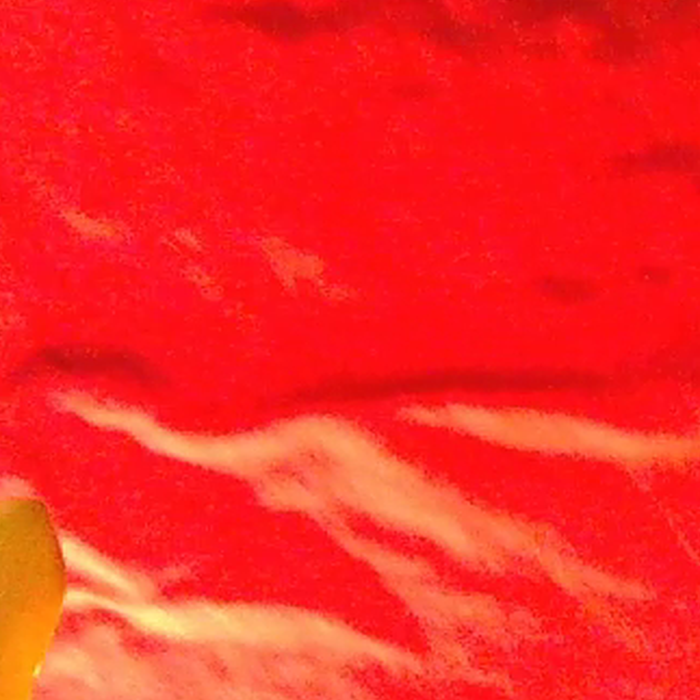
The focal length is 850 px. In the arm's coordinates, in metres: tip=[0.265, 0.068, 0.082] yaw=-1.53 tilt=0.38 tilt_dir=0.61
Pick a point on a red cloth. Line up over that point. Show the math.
Red cloth: at (462, 133)
Spot straight below the gripper: (551, 362)
Gap right in the image ≈ -0.016 m
Gap up in the image ≈ 0.043 m
Image right, in the arm's axes = (cos(yaw), sin(yaw)) = (cos(-1.53), sin(-1.53)) = (0.041, -0.999)
Image up, in the arm's axes = (-sin(yaw), cos(yaw)) = (0.999, 0.041)
Move = gap right × image right + gap up × image up = -0.016 × (0.041, -0.999) + 0.043 × (0.999, 0.041) = (0.042, 0.018) m
New position = tip + move = (0.265, 0.068) + (0.042, 0.018) = (0.307, 0.086) m
Distance to move = √(0.042² + 0.018²) = 0.046 m
Lined up already (within 0.02 m)? 0.046 ≥ 0.02, so no
